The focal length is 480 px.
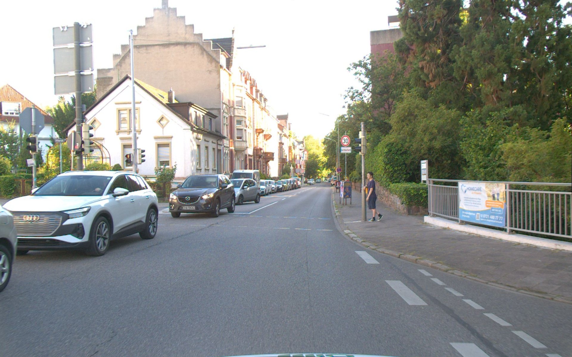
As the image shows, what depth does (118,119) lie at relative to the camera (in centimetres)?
4191

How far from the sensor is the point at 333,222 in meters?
17.3

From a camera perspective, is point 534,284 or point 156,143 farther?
point 156,143

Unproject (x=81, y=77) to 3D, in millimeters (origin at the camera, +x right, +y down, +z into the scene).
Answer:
(-7859, -3536, 18085)

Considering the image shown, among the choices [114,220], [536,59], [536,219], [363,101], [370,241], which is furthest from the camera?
[363,101]

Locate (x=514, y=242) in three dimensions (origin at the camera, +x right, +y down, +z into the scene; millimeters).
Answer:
(4984, 1413, 10722)

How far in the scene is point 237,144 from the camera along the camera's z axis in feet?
192

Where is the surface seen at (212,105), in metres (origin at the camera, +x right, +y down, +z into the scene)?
(-8.59, -7.33, 52.92)

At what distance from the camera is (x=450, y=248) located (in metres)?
10.3

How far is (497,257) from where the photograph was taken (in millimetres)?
9089

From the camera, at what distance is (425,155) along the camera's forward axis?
2173cm

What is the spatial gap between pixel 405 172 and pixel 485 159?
6273 millimetres

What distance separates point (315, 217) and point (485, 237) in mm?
8550

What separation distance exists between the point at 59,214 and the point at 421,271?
6.50 metres

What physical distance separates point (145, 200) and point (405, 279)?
6651mm

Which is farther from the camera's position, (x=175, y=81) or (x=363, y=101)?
(x=175, y=81)

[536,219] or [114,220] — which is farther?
[536,219]

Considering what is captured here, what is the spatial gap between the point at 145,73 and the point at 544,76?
137 feet

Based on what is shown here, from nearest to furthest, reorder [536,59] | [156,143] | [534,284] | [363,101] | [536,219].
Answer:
[534,284]
[536,219]
[536,59]
[363,101]
[156,143]

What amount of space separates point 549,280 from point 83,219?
791 cm

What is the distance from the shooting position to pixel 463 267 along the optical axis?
858 cm

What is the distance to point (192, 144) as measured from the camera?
137 feet

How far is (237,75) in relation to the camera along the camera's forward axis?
200 feet
